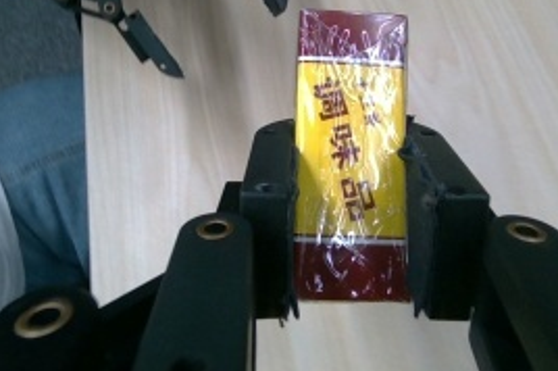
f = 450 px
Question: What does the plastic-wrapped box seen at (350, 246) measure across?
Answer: For the plastic-wrapped box seen at (350, 246), the width is 2.0 cm.

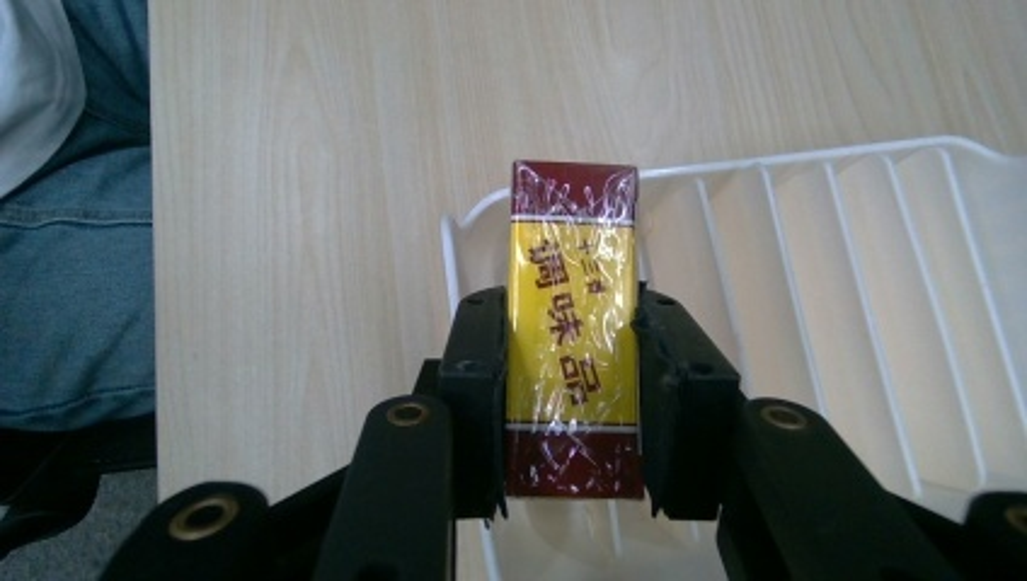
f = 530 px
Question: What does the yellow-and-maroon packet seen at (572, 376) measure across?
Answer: For the yellow-and-maroon packet seen at (572, 376), the width is 2.2 cm.

